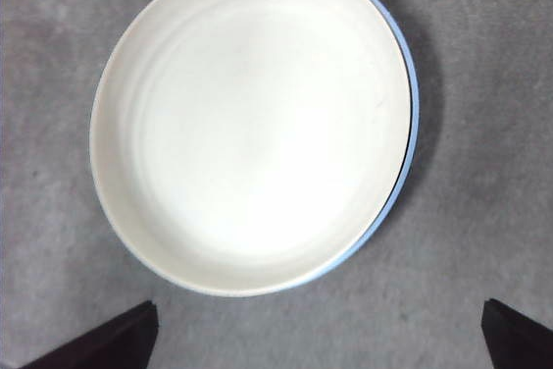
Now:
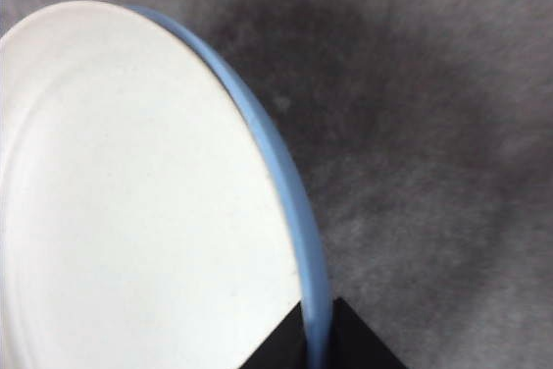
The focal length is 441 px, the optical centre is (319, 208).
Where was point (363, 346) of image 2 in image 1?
on the gripper
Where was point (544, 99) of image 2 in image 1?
out of view
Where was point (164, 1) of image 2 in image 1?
out of view
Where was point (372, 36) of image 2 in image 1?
out of view
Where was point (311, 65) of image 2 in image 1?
out of view
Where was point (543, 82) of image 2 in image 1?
out of view
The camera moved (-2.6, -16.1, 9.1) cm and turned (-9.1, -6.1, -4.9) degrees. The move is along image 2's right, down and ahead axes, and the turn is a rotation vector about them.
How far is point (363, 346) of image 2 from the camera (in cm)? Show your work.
Match in image 1: it moves with the camera, so can't triangulate
Depth ≈ 9.3 cm
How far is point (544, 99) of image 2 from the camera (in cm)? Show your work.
Match in image 1: out of view, so can't triangulate
Depth ≈ 16.6 cm
